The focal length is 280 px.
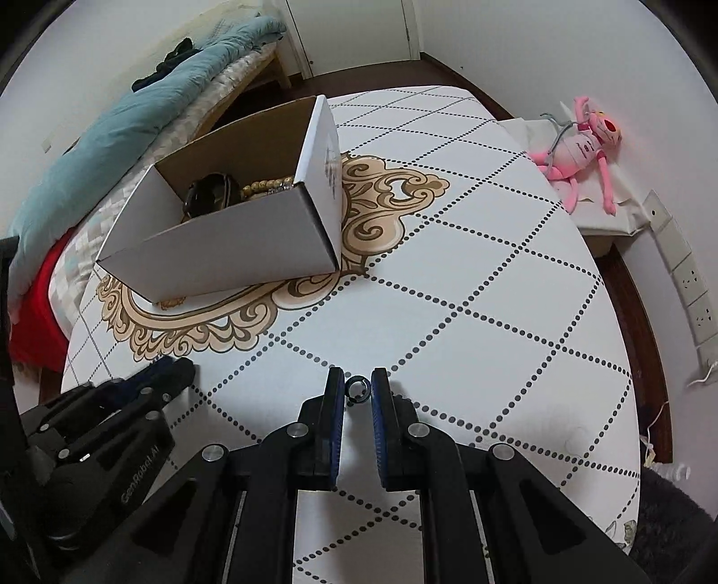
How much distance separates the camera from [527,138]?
0.532 meters

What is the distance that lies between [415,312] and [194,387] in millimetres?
146

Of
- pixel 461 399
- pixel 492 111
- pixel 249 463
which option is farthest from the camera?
pixel 492 111

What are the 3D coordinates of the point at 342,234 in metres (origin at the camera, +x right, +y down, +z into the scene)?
(-0.010, -0.047, 0.181)

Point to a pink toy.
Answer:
(579, 148)

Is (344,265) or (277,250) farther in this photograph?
(344,265)

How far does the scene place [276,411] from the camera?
0.137 m

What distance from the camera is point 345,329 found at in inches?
5.93

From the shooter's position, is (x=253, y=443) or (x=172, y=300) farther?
(x=172, y=300)

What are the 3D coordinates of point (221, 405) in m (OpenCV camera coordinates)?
(-0.080, 0.060, 0.143)

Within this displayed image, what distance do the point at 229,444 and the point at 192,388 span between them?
0.155ft

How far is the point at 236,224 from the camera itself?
0.408ft

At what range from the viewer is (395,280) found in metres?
0.158

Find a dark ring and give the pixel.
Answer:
(358, 389)

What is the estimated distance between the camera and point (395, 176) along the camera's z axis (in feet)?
0.650

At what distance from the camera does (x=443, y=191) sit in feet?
0.600

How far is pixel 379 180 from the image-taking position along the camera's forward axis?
20.0 centimetres

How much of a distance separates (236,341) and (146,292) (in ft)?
0.330

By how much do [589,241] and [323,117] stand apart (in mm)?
609
